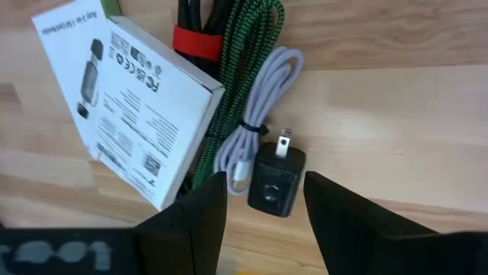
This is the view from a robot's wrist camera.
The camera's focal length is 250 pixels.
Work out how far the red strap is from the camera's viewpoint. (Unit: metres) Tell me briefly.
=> The red strap is at a depth of 0.15 m.
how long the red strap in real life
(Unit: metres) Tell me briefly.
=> From one end to the other, the red strap is roughly 0.03 m.
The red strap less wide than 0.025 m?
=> Yes.
